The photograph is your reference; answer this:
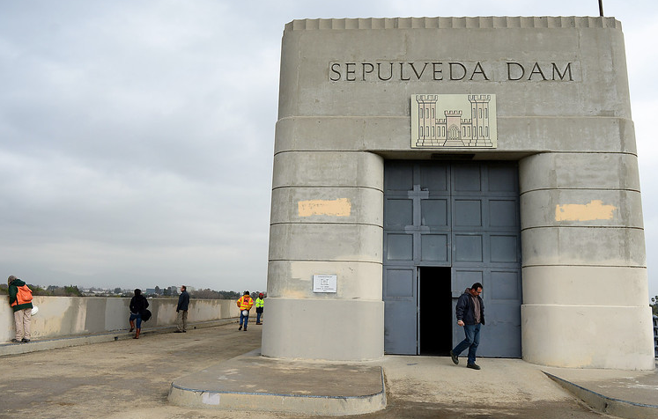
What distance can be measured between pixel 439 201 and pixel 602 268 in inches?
150

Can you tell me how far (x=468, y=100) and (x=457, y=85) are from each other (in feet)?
1.48

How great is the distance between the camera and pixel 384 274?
1217 cm

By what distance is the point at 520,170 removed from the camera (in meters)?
12.1

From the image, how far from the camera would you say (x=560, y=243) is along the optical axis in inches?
440

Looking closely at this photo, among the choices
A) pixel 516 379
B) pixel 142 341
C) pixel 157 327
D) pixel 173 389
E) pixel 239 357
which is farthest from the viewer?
pixel 157 327

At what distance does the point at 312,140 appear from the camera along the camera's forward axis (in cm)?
1198

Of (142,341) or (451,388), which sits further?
(142,341)

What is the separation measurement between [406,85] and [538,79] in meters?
3.05

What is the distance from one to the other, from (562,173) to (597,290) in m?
2.64

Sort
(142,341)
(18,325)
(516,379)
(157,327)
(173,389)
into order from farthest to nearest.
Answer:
(157,327) → (142,341) → (18,325) → (516,379) → (173,389)

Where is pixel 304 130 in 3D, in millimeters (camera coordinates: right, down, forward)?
(-578, -1852, 12048)

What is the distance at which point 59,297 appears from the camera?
50.2ft

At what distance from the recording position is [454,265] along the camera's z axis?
1204 cm

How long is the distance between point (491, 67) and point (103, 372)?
1070cm

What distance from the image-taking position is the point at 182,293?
20.2m

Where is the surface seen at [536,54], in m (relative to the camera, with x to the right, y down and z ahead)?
(4.85, -3.64, 11.94)

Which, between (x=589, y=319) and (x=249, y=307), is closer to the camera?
(x=589, y=319)

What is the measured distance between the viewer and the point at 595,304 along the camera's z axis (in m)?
10.9

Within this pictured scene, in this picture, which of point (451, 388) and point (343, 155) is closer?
point (451, 388)

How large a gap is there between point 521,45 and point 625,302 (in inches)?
246

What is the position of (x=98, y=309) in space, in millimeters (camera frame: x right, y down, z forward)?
(-7575, 3283, 16915)

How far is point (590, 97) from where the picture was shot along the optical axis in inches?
458
